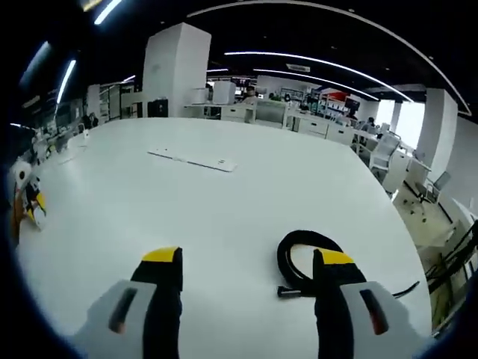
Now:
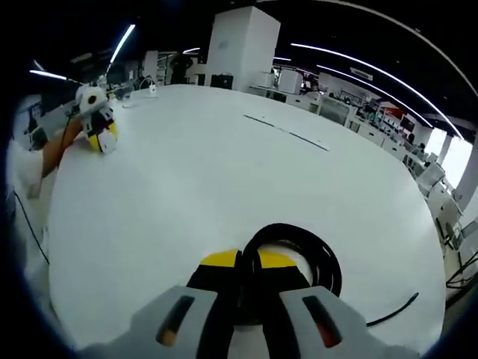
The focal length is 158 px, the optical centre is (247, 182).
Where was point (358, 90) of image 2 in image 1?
[298, 83]
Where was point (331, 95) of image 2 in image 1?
[271, 95]
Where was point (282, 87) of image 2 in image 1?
[216, 99]
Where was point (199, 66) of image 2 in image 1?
[136, 94]
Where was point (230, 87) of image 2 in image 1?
[165, 111]
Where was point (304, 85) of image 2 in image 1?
[241, 92]
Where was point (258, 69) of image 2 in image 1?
[191, 87]
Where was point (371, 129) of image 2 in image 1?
[313, 119]
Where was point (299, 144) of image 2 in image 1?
[193, 176]
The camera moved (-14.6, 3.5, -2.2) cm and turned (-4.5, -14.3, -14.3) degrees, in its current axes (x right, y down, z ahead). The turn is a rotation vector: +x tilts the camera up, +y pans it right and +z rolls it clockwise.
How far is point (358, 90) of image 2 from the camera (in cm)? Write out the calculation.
Same point in image 1: (298, 83)
Lens distortion: too large to triangulate
Depth: about 406.0 cm
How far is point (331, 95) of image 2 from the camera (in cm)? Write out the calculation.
Same point in image 1: (271, 95)
Lens distortion: too large to triangulate
Depth: about 485.3 cm
